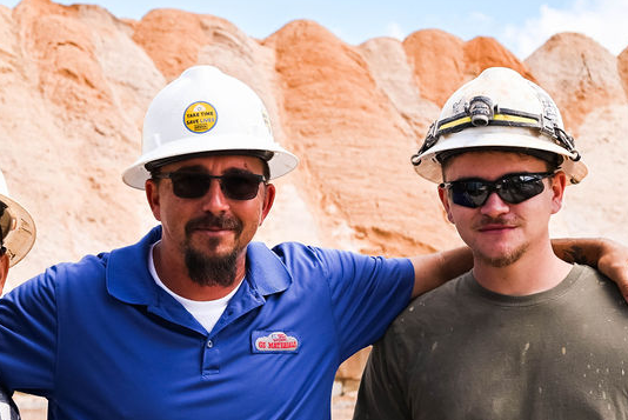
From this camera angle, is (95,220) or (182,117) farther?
(95,220)

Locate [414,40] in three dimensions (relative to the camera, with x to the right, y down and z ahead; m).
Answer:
(3.54, -6.03, 34.79)

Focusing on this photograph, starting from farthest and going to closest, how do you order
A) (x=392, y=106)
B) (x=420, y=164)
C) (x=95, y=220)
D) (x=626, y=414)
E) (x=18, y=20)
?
(x=392, y=106) → (x=18, y=20) → (x=95, y=220) → (x=420, y=164) → (x=626, y=414)

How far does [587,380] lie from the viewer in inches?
94.8

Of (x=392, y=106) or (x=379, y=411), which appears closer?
(x=379, y=411)

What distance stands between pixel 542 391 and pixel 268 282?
2.64ft

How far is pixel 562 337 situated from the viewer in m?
2.46

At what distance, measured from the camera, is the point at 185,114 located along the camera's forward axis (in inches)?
109

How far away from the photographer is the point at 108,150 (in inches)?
957

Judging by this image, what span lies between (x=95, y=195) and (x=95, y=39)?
6618mm

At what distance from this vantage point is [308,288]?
282 cm

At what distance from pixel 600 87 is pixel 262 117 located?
3249cm

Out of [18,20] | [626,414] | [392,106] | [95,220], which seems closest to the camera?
[626,414]

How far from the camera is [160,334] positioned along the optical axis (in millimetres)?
2550

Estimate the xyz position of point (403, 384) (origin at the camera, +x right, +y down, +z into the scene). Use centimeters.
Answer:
(24, 47, 258)

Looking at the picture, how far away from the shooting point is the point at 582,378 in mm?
2411

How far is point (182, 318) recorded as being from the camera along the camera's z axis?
2.57m

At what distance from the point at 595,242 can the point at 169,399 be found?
129cm

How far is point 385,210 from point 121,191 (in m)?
7.76

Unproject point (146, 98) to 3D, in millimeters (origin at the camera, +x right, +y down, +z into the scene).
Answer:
(-4759, -3176, 26833)

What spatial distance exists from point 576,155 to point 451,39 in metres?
33.2

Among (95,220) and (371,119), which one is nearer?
(95,220)

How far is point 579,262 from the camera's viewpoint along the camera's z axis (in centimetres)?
282
